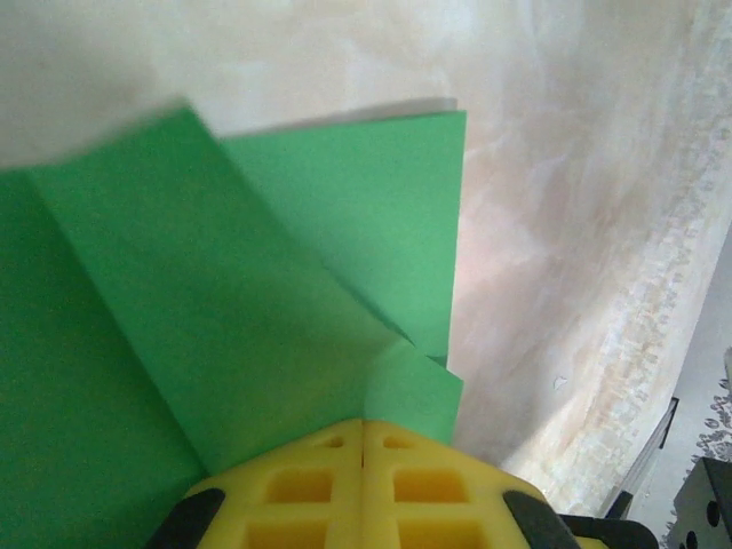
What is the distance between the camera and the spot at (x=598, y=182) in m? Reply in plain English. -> Somewhere near 0.155 meters.
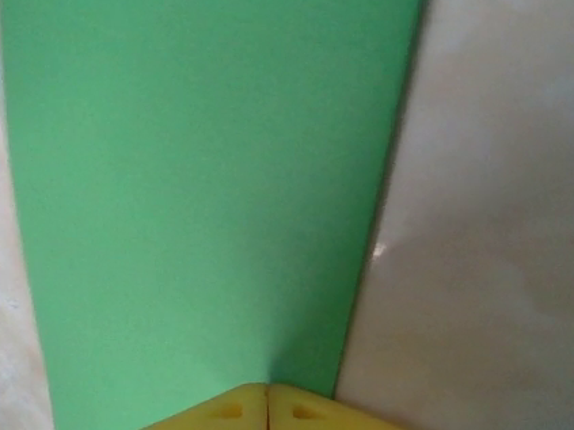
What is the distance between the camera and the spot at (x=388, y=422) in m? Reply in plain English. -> Somewhere near 0.079 meters.
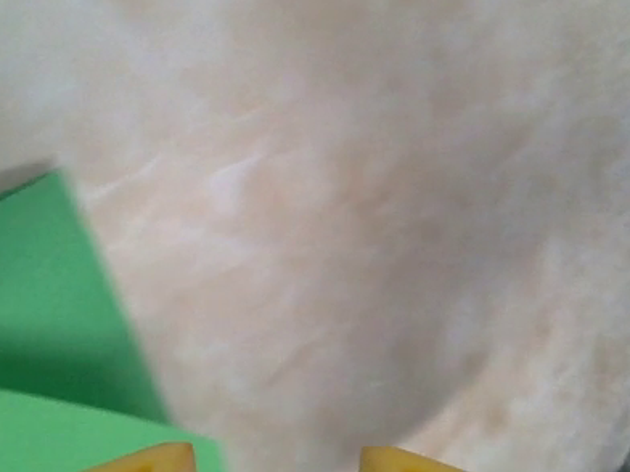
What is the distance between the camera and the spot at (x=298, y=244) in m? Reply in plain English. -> Somewhere near 0.202 meters.
